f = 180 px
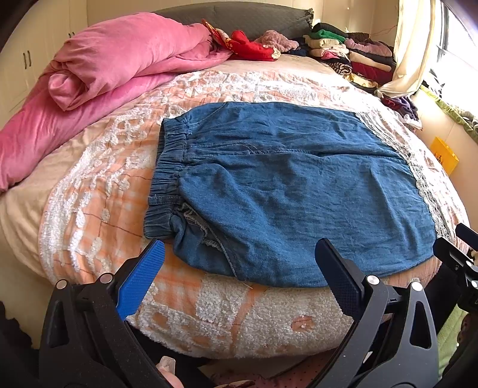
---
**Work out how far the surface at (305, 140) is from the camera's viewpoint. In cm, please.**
26.4

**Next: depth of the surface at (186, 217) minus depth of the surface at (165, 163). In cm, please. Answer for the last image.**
-4.8

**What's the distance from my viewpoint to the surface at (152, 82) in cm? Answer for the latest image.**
52.5

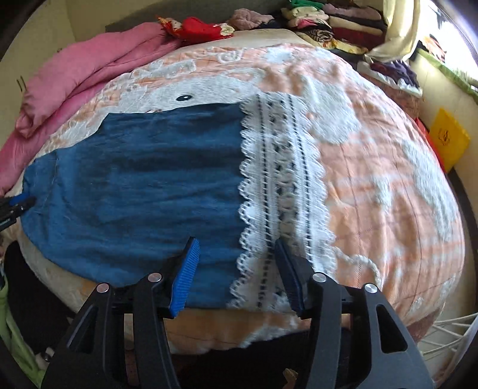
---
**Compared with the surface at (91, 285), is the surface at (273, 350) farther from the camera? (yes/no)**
No.

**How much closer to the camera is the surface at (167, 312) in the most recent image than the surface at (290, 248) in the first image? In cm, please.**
10.9

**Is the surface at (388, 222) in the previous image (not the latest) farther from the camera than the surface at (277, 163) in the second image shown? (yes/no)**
Yes.

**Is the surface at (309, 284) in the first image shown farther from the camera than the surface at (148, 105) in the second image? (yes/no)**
No.

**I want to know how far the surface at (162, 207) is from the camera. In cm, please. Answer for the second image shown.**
14.3

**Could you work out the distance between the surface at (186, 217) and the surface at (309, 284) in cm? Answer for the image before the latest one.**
13.6

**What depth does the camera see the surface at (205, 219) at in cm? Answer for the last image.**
13.4

